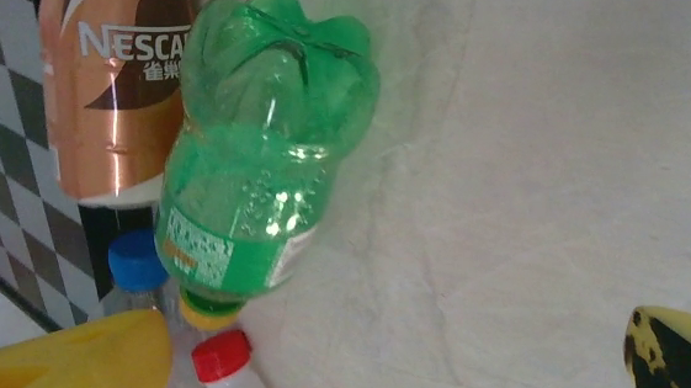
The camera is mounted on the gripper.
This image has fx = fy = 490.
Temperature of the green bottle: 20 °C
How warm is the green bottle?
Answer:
The green bottle is at 20 °C.
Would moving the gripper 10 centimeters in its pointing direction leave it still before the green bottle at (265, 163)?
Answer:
No.
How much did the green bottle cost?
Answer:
I can't tell its price from the photo.
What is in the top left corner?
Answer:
It is a brown Nescafé container, partly out of view.
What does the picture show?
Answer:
A green plastic bottle lies on a pale surface beside a brown Nescafé container, with blue, yellow and red caps nearby and yellow objects at the lower edges.
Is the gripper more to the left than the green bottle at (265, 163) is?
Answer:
No.
